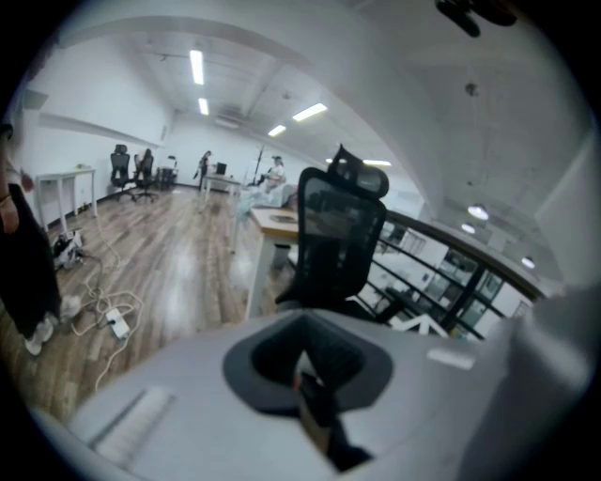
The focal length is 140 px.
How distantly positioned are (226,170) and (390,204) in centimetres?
602.1

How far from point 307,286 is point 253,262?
3.899 feet

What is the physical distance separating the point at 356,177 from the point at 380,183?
0.473 ft

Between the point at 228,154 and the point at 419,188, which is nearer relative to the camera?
the point at 419,188

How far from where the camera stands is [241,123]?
4.02 metres

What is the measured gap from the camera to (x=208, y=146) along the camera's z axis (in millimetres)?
3901

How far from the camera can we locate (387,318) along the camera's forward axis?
58.6 cm

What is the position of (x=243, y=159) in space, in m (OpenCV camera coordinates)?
(-2.095, -3.039, 4.573)

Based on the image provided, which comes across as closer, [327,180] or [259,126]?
[327,180]

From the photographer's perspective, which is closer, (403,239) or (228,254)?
(228,254)

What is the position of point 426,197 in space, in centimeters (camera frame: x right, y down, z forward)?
(366.2, -126.5, 317.9)

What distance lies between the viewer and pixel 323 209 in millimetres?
520

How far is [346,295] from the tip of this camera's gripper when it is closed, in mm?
659

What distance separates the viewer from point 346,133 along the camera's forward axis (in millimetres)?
3485

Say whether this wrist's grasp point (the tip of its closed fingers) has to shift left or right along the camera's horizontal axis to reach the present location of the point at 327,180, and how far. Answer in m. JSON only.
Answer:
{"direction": "right", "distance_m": 0.094}

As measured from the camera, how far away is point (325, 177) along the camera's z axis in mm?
497

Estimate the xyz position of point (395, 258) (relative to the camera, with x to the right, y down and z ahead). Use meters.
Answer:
(2.735, 0.504, 3.579)

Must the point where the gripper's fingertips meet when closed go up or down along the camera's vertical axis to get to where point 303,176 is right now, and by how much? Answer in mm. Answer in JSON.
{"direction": "up", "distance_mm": 277}

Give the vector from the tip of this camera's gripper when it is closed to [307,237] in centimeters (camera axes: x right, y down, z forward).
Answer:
(1.7, -6.8, 39.1)

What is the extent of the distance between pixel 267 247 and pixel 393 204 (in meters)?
5.33

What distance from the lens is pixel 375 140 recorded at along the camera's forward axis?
322.0 centimetres

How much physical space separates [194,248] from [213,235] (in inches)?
17.79

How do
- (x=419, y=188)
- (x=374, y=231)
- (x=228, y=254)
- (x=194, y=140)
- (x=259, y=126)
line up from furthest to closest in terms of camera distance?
(x=259, y=126), (x=194, y=140), (x=419, y=188), (x=228, y=254), (x=374, y=231)

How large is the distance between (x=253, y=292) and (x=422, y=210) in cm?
542.4

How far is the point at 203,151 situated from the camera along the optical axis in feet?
12.75

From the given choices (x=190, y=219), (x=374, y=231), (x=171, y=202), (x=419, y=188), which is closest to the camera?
(x=374, y=231)

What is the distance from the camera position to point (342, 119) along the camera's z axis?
9.545ft
